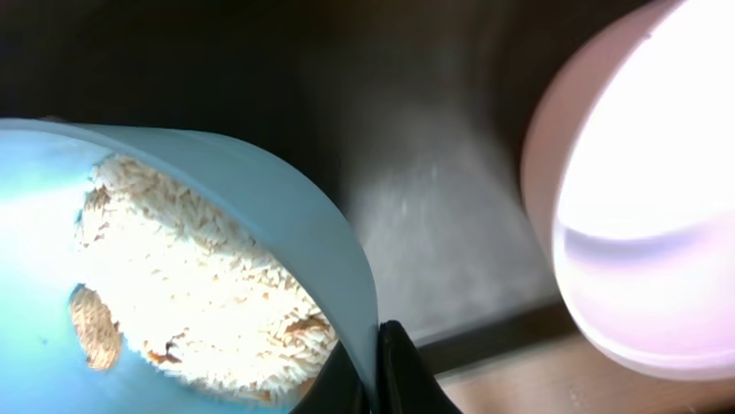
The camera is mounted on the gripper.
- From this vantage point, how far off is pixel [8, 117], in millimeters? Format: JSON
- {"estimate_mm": 116}
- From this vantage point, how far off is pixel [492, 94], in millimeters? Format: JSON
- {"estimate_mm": 124}
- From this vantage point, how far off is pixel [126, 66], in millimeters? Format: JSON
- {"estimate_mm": 113}
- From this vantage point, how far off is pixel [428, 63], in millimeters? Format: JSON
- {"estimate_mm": 119}
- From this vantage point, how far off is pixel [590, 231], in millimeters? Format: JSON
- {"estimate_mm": 141}
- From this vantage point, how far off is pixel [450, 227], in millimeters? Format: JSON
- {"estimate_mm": 142}
